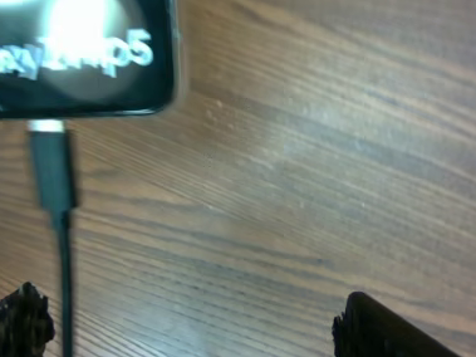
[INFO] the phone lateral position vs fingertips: 3.3cm left
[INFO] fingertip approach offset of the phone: 1.9cm
